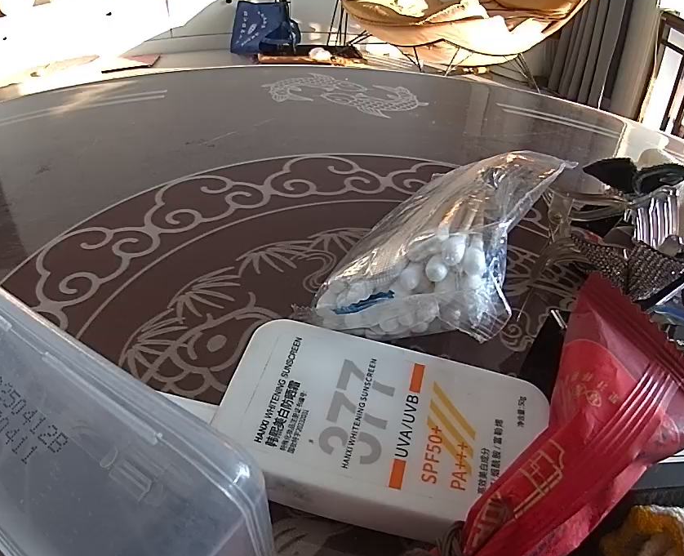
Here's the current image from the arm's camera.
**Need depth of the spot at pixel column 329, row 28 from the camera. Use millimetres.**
2368

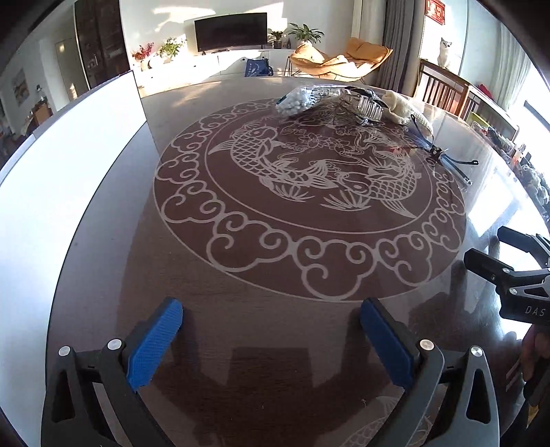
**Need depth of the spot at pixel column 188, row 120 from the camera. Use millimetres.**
254

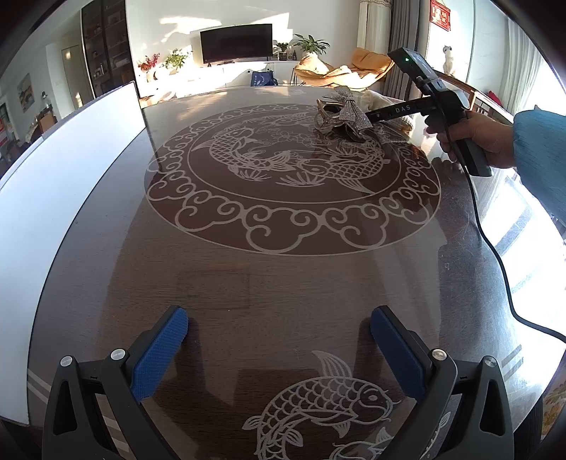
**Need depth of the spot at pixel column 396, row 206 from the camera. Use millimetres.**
168

